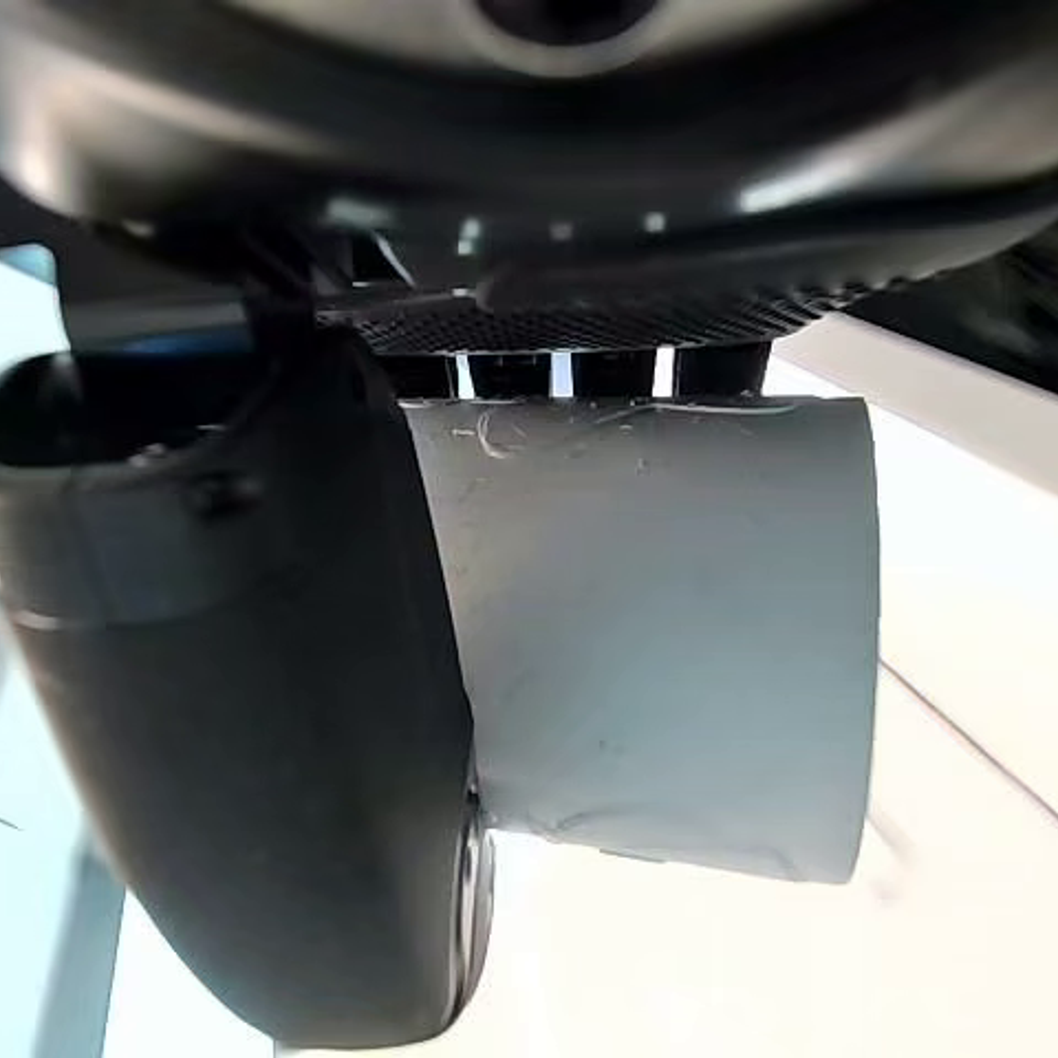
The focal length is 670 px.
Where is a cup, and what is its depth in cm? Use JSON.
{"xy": [673, 642], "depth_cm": 8.2}
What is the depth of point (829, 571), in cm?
8.2
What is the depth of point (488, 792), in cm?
8.3
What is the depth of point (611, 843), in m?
0.088
